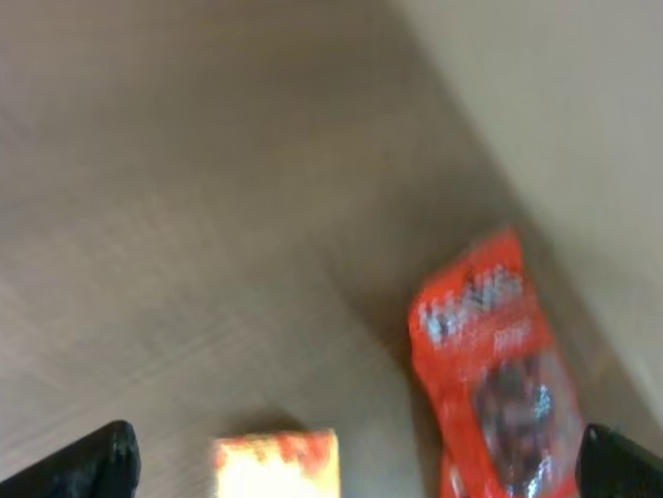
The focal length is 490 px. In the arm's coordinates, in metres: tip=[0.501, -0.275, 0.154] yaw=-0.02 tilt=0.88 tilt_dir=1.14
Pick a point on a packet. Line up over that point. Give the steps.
Packet: pixel (487, 364)
Going straight down, the gripper lands at: (208, 446)
Offset right in the picture ~ 0.146 m
Offset up in the picture ~ 0.046 m
Picture right, in the arm's axes = (cos(yaw), sin(yaw)) = (cos(-0.02), sin(-0.02)) = (1.000, -0.020)
Picture up, in the arm's axes = (-sin(yaw), cos(yaw)) = (0.020, 1.000)
Move = offset right * picture right + offset up * picture up = 0.146 * (1.000, -0.020) + 0.046 * (0.020, 1.000) = (0.147, 0.043) m
New position = tip + move = (0.501, -0.275) + (0.147, 0.043) = (0.648, -0.232) m
Distance to move = sqrt(0.147**2 + 0.043**2) = 0.153 m
Lined up to begin with (within 0.02 m)? 0.153 >= 0.02, so no
